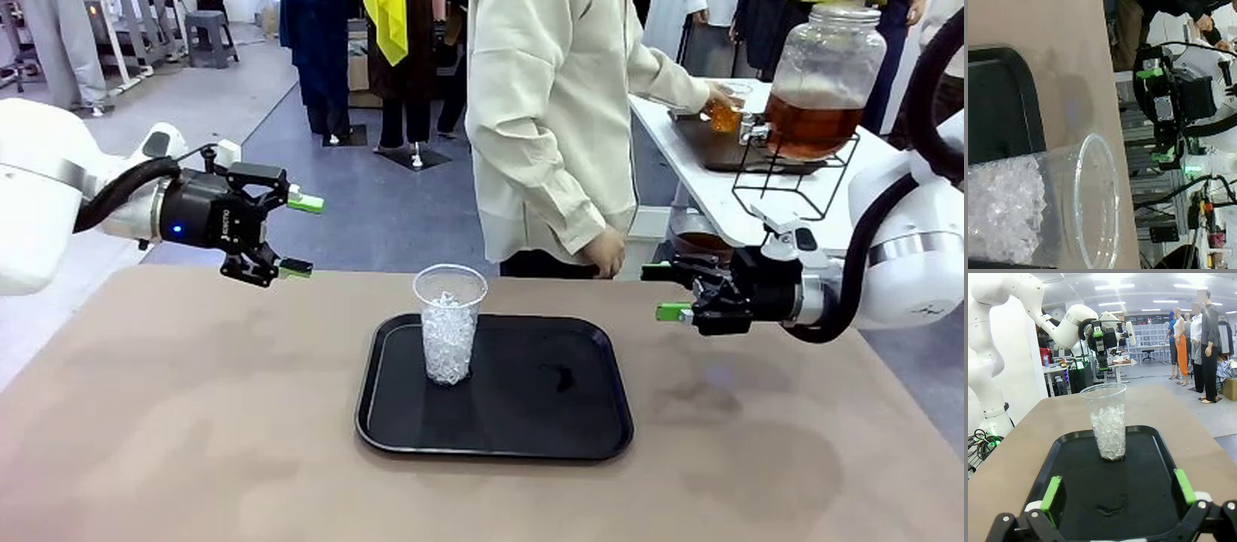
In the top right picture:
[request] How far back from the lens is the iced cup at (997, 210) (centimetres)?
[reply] approximately 29.4 cm
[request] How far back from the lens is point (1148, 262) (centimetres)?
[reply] approximately 300.3 cm
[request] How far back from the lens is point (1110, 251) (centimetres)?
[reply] approximately 33.6 cm
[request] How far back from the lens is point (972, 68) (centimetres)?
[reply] approximately 46.2 cm
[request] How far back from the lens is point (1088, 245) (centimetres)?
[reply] approximately 32.2 cm
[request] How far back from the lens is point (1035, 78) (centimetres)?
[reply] approximately 59.9 cm
